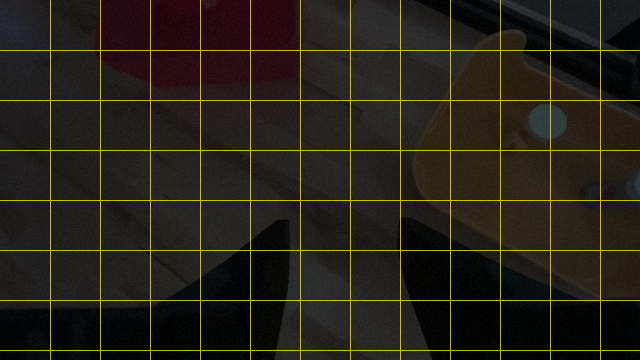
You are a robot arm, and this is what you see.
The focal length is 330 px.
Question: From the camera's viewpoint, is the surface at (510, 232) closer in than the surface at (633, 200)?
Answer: no

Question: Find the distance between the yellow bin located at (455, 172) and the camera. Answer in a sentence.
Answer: It's roughly 30.3cm from the lens.

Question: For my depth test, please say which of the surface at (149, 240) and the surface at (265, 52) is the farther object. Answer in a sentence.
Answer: The surface at (149, 240) is more distant.

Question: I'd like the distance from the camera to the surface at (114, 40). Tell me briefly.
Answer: 31.3cm or so.

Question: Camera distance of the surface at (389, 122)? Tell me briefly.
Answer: 32.1cm, roughly.

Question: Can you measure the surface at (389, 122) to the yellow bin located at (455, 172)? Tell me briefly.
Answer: 7.7cm or so.

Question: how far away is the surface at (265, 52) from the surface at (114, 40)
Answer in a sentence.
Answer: I'd say 15.4cm.

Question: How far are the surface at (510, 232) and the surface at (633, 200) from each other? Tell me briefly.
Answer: Straight line: 8.4cm.

